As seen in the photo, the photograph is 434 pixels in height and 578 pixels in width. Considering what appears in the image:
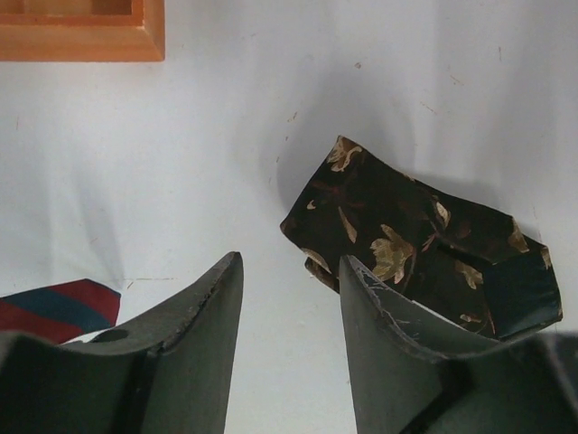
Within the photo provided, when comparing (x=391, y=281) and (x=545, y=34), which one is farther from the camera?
(x=545, y=34)

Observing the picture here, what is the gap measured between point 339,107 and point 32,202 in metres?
0.21

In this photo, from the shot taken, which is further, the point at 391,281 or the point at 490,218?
the point at 490,218

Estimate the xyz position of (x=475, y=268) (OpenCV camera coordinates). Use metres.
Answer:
(0.129, 0.036, 0.265)

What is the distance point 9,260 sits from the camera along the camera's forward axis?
251 millimetres

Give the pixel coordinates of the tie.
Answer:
(414, 240)

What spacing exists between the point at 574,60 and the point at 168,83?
0.29 m

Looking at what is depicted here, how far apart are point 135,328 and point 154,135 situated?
202 millimetres

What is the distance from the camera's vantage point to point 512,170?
27.6 centimetres

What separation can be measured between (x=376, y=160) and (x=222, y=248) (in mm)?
118

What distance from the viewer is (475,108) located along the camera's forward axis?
0.27 metres

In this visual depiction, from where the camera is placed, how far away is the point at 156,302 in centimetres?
25.8

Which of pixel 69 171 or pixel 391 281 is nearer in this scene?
pixel 391 281

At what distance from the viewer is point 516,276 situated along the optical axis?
0.27 m

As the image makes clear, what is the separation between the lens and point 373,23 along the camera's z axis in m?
0.27

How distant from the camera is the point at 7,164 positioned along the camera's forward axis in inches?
9.88

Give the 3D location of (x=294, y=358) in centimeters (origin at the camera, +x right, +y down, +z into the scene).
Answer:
(0.4, 9.6, 26.5)

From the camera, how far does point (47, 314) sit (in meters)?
0.20
